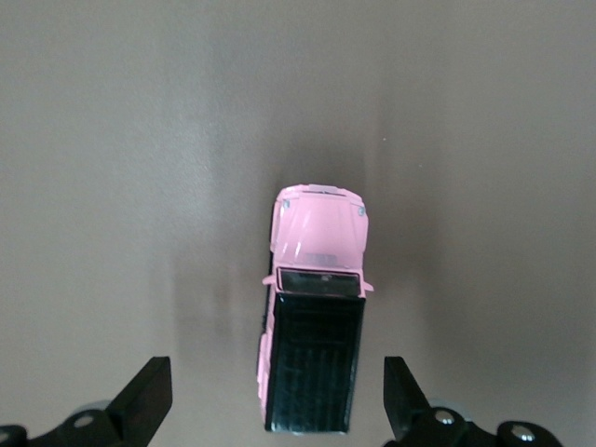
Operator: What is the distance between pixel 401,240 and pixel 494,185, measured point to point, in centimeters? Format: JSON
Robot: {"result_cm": 6.7}
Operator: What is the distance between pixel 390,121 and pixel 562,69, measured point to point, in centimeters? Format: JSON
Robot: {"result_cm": 11.2}
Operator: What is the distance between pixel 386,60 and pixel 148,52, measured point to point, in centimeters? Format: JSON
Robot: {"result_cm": 13.2}
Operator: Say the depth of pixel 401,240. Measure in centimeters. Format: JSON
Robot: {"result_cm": 21.9}
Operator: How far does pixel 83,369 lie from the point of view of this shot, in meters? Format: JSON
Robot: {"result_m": 0.208}
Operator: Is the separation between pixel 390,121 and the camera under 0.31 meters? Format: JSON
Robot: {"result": true}
